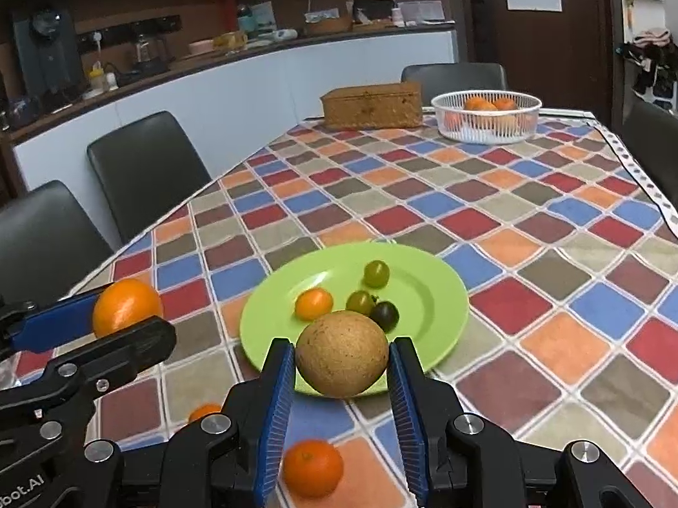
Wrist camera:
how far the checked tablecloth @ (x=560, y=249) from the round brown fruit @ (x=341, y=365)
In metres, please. Approx. 0.412 metres.
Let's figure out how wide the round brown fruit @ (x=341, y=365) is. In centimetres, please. Approx. 2.7 centimetres.
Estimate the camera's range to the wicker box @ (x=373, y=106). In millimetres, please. Approx. 952 millimetres.
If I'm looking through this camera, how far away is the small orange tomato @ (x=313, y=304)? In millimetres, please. Approx. 371 millimetres.
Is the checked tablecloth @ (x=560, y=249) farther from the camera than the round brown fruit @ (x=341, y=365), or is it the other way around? The checked tablecloth.
